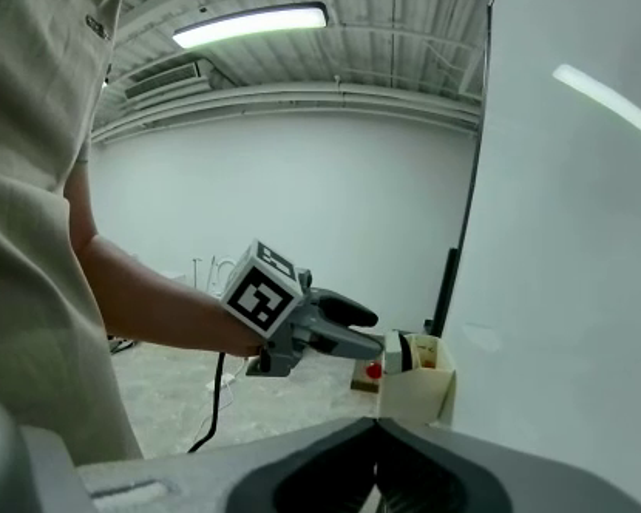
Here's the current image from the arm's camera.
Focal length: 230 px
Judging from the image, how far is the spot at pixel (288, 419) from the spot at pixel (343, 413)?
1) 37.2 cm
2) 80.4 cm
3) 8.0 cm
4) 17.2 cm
1
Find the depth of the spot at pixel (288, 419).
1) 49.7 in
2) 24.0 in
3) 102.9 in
1
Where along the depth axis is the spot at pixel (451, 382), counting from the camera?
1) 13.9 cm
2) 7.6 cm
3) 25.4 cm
3
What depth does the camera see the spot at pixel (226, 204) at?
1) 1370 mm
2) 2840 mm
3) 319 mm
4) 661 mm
2
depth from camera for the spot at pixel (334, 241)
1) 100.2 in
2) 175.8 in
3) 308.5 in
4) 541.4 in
1
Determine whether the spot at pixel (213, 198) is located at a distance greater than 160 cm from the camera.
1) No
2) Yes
2
